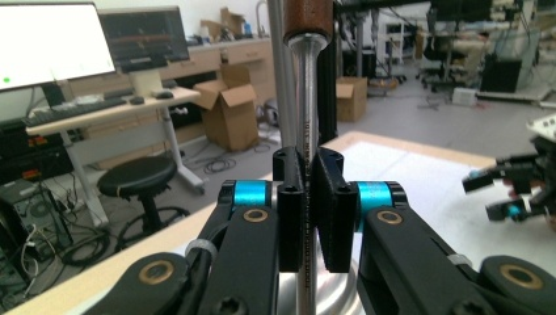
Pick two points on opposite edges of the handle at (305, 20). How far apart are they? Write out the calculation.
Actual size ≈ 2.0 cm
Edges: (283, 20), (332, 20)
Apparent size = 332 - 283 = 49 px
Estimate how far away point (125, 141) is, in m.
1.847
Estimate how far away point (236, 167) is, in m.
2.189
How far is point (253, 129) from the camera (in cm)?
248.6
